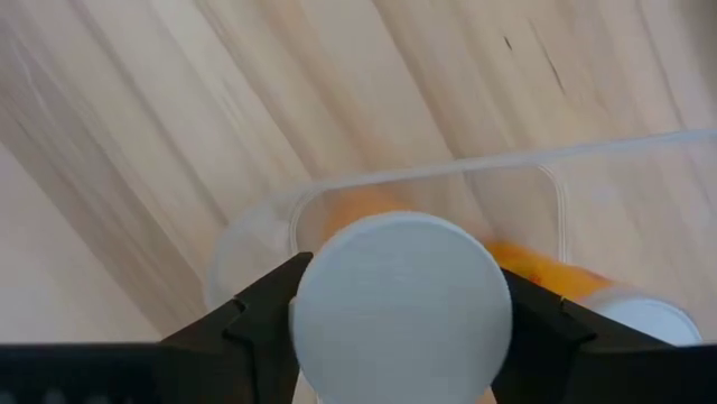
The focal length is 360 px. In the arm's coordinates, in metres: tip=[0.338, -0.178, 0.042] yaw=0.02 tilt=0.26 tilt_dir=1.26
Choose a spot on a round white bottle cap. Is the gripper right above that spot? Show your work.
Round white bottle cap: pixel (400, 305)
Going straight down, the gripper lands at: (390, 267)
Error right in the picture ~ -0.004 m
Error up in the picture ~ 0.002 m
Picture right, in the arm's axes = (cos(yaw), sin(yaw)) = (cos(0.02), sin(0.02)) = (1.000, 0.020)
Picture up, in the arm's axes = (-sin(yaw), cos(yaw)) = (-0.020, 1.000)
Move = error right * picture right + error up * picture up = -0.004 * (1.000, 0.020) + 0.002 * (-0.020, 1.000) = (-0.004, 0.002) m
Goal = tip + move = (0.338, -0.178) + (-0.004, 0.002) = (0.334, -0.176) m
Distance to move = sqrt((-0.004)**2 + 0.002**2) = 0.004 m
Lined up (within 0.02 m)? 0.004 < 0.02, so yes
